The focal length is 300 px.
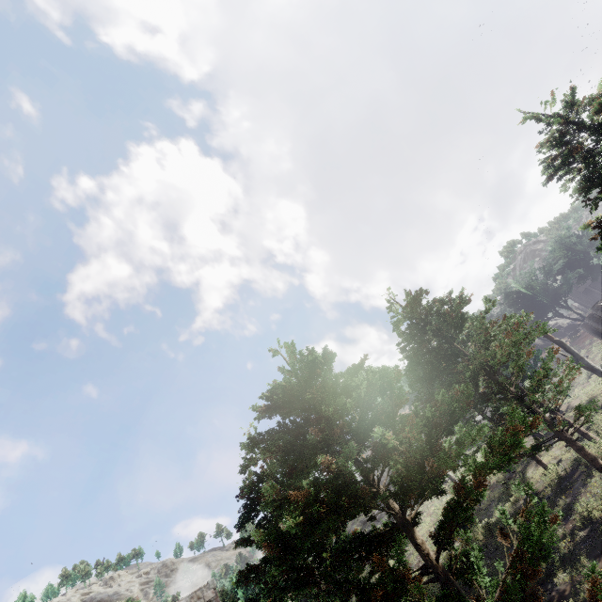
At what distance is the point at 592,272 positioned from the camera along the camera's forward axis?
158 ft

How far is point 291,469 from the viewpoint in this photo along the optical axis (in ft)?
22.2

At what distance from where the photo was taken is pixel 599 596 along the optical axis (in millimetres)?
4602

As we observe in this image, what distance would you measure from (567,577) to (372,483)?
9.17 metres

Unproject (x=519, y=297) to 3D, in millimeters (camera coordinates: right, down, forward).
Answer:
(37486, -564, 51594)

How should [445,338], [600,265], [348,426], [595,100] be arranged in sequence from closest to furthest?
[348,426] < [595,100] < [445,338] < [600,265]

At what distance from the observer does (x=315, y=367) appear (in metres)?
7.64

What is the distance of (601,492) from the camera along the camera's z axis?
12289mm

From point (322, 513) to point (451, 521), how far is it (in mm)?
2692

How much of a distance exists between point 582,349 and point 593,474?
34.5m

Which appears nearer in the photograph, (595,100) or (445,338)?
(595,100)

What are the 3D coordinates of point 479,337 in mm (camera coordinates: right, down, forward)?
(8559, 1739, 14453)

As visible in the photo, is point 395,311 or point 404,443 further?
point 395,311

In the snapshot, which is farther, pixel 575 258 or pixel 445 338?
pixel 575 258

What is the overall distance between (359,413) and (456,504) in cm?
225

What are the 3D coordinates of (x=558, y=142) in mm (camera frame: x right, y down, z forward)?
(9468, -5833, 11078)

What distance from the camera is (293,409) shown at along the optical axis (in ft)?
26.0

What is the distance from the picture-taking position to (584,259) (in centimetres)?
4928

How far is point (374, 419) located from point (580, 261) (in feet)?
202

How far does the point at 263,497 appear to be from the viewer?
12.4 m

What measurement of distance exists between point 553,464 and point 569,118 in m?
16.8

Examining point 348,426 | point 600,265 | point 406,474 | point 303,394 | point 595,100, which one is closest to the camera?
point 406,474

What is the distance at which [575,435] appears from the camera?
18.6 metres
